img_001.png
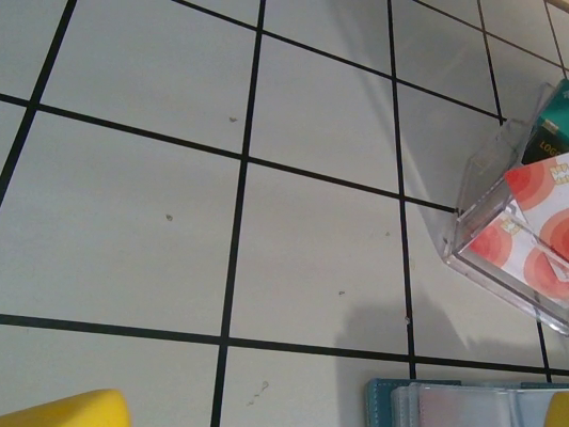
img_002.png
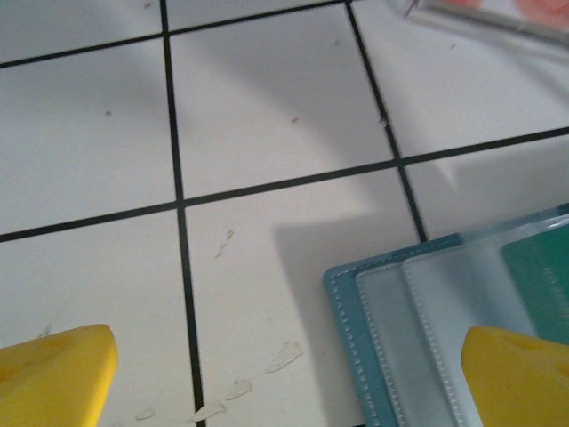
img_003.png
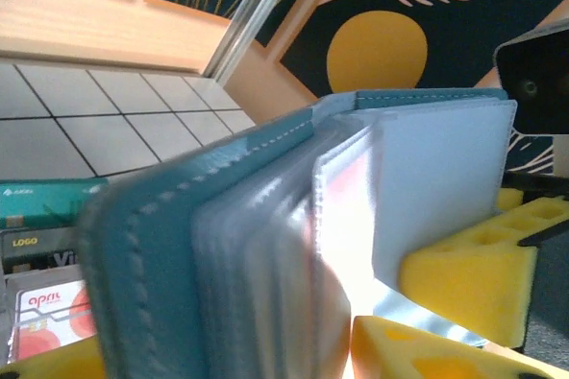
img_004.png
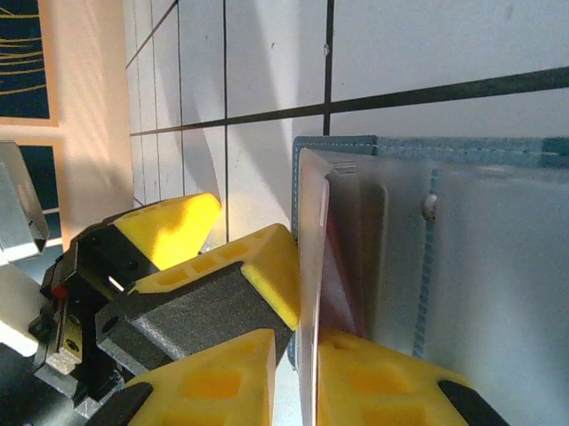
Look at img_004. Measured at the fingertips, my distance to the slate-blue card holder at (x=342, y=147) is 2.7in.
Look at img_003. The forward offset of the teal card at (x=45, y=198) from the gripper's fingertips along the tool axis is 7.5in.
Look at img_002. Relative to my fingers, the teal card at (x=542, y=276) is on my right.
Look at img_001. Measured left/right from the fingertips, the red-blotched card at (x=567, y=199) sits 4.8in right.
